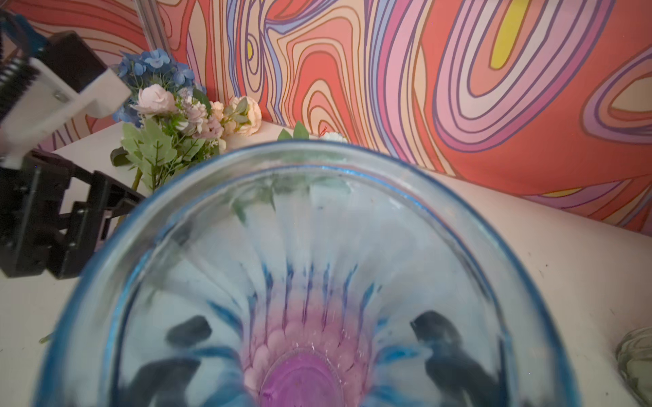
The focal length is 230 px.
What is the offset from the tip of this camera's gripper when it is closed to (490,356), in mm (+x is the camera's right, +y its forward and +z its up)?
(83, 10, -15)

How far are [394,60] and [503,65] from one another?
16.8 cm

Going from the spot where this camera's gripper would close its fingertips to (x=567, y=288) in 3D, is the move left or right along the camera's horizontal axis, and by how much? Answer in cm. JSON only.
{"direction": "right", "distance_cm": 33.7}

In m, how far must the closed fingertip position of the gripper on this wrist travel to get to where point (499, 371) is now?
0.080

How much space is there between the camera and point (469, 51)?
14.61 inches

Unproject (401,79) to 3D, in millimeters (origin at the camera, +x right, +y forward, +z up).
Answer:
(169, 433, 220)

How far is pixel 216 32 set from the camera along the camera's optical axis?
535 mm

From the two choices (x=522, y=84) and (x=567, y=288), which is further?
(x=522, y=84)

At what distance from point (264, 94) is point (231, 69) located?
10.0 centimetres

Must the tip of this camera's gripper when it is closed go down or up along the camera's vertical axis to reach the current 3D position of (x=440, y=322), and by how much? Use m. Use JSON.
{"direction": "down", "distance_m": 0.018}

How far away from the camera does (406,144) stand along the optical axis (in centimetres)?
49.4

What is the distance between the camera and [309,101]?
534 millimetres

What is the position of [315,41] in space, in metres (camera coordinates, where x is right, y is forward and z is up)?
(0.006, 0.458, 0.304)

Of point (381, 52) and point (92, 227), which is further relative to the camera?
point (381, 52)

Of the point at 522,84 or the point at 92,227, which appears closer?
the point at 92,227

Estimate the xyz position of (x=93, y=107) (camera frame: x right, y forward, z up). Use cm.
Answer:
(-16.8, 17.4, 6.9)

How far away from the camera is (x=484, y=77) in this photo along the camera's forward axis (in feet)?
1.249

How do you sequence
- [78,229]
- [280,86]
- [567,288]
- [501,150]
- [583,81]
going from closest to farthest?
1. [78,229]
2. [567,288]
3. [583,81]
4. [501,150]
5. [280,86]

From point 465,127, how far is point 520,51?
4.70 inches

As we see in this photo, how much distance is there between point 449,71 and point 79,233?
1.704 feet

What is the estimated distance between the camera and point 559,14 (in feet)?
1.026

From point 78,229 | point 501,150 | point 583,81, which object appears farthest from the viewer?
point 501,150

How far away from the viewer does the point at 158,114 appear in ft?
1.045

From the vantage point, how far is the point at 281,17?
462 mm

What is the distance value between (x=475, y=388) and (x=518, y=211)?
1.490 ft

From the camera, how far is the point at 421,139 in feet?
1.558

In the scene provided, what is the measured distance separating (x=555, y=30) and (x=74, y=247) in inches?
23.15
